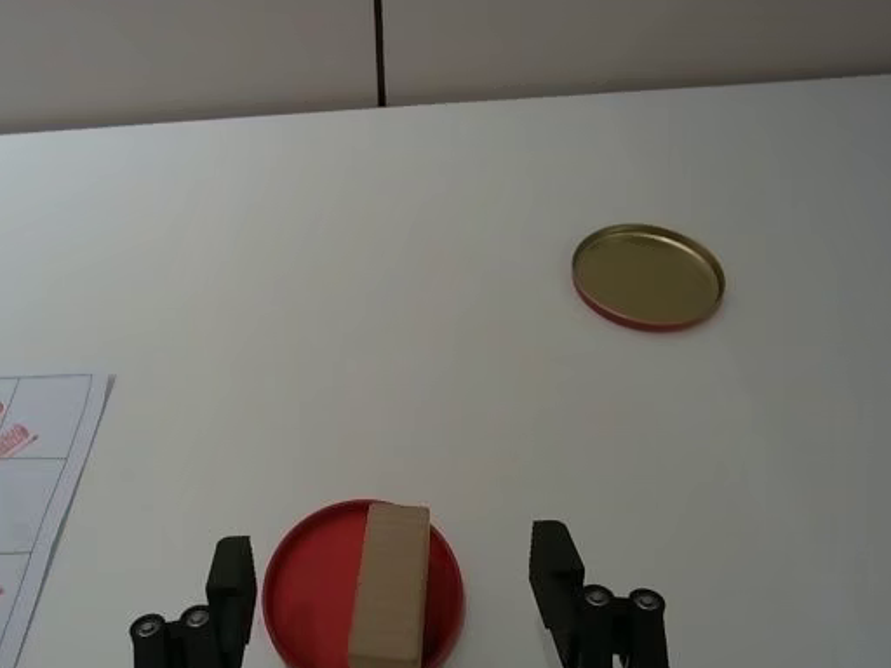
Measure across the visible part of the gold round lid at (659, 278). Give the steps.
Actual span ≈ 7.2 cm
Opposite edges: (571, 278), (724, 278)
Span in pixels = 724 - 571 = 153 px
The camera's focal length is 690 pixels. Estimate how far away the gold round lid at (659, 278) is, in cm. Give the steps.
Distance = focal length · actual span / span in pixels = 690 · 7.2 / 153 = 32.5 cm
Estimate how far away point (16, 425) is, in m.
0.285
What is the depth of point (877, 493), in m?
0.263
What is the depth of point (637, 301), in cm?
31.5
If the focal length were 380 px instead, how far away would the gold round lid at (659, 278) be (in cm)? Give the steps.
Distance = focal length · actual span / span in pixels = 380 · 7.2 / 153 = 17.9 cm
